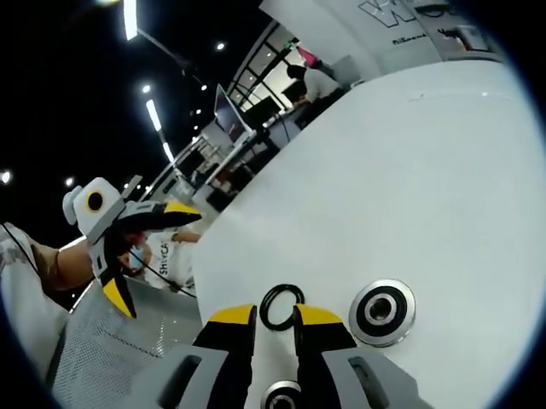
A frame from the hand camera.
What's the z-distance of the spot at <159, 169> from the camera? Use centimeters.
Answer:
About 431.1 cm.
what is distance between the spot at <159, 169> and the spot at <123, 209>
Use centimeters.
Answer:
That's roughly 532.9 cm.
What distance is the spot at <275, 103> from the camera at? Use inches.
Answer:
Estimated at 94.0 in.
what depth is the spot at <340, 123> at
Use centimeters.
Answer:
42.2 cm.
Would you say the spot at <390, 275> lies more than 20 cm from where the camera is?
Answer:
No
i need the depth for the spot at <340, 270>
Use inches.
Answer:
The camera is 5.7 in from the spot at <340, 270>.
